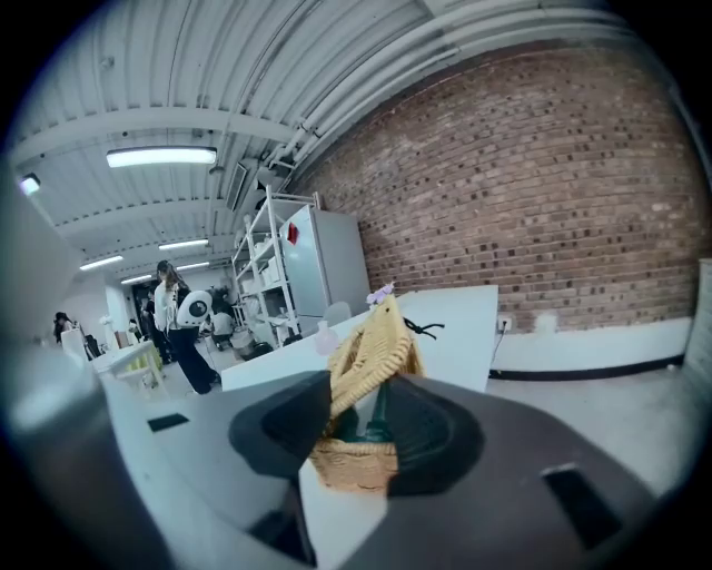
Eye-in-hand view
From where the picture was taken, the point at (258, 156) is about 186 cm away.
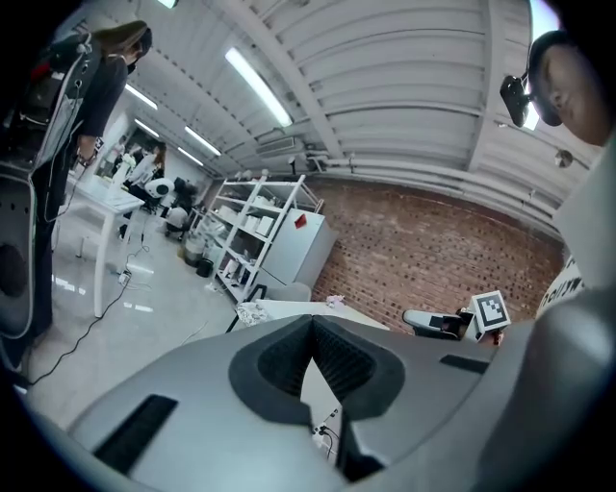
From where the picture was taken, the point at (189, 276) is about 178 cm away.
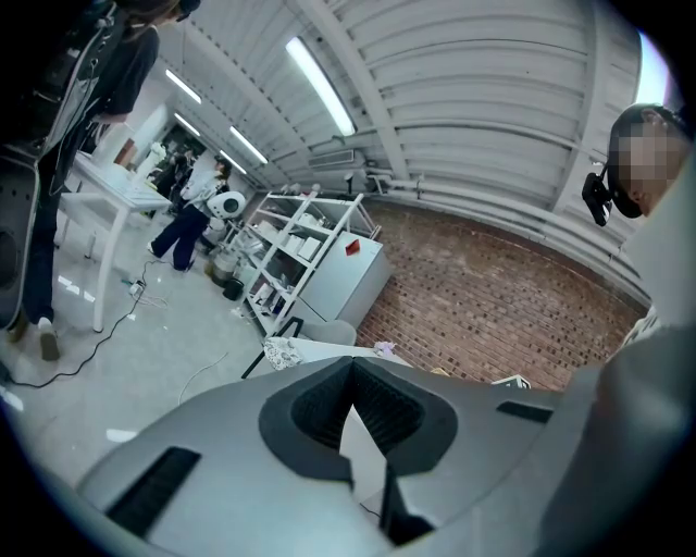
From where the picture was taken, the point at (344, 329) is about 127 cm away.
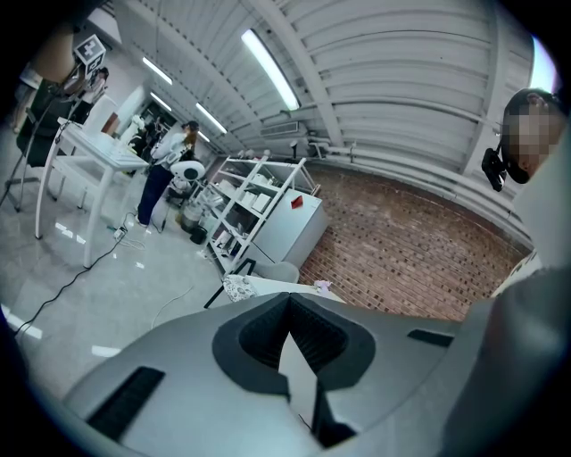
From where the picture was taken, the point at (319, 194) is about 223 cm away.
